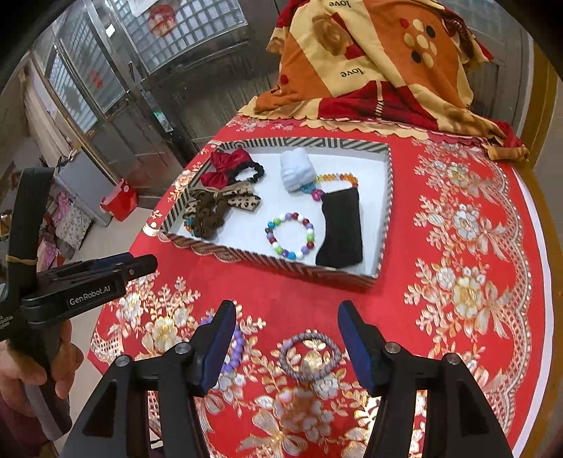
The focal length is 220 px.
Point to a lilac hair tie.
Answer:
(310,356)

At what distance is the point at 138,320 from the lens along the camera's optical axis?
0.28m

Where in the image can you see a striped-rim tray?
(385, 211)

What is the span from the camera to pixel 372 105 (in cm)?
37.5

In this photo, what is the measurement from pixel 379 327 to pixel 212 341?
0.18m

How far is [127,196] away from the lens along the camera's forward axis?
1.92 meters

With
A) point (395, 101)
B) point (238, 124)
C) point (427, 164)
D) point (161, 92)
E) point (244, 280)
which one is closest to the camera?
point (244, 280)

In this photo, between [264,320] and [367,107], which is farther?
[367,107]

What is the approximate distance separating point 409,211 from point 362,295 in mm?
141

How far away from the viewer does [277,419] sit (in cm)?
17.9

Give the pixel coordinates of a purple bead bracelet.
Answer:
(234,347)

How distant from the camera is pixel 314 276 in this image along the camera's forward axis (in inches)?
9.59

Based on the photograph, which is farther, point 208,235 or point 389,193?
point 208,235

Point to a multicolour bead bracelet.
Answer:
[290,234]

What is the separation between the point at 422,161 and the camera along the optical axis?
0.30 meters

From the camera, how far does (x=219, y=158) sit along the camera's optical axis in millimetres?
386

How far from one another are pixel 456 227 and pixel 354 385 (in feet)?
0.80

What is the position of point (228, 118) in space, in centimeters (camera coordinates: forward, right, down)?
(87.7, -26.5, -62.6)

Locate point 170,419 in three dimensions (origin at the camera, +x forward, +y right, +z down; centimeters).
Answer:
(4.2, -3.3, 4.9)

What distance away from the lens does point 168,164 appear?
1210mm

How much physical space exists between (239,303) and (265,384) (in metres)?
0.10
